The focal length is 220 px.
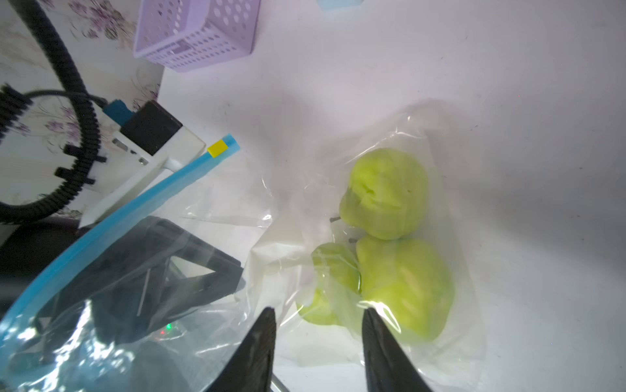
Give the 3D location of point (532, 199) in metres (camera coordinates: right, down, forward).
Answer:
(0.167, 0.003, 0.167)

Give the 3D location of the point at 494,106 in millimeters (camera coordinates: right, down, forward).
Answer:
(152, -70, 185)

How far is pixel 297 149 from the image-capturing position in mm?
293

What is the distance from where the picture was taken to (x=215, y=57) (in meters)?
0.39

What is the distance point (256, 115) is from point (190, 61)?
0.20 m

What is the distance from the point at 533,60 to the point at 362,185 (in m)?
0.16

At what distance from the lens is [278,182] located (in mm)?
305

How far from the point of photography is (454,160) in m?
0.20

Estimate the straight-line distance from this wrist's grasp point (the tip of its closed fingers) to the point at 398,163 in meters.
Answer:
0.13

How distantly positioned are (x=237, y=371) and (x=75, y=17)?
72.1 cm

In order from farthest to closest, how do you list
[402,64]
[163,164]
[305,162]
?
[305,162] > [402,64] > [163,164]

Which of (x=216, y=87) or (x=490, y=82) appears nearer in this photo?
(x=490, y=82)

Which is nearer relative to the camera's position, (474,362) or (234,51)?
(474,362)

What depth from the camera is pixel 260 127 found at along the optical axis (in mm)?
336

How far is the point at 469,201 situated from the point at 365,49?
190mm

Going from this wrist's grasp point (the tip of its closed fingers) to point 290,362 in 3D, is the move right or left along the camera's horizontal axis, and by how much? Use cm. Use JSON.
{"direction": "left", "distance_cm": 3.0}

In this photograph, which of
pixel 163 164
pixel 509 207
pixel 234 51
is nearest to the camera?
pixel 163 164

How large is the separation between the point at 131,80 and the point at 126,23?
0.11 meters

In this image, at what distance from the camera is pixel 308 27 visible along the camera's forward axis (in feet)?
1.00

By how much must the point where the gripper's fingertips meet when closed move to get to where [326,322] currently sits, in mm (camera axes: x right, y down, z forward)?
(10, 50, 91)

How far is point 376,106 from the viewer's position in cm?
24.0

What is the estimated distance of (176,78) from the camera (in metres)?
0.50

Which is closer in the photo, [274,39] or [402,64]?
[402,64]

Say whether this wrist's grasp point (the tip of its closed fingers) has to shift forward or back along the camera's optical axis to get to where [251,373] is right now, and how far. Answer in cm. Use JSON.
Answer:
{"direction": "back", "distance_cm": 2.9}

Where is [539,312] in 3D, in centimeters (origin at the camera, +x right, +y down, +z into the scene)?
(16.5, 8.0, 16.0)

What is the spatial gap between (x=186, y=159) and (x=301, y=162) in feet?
0.49

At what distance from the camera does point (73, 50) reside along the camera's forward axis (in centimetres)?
45.9
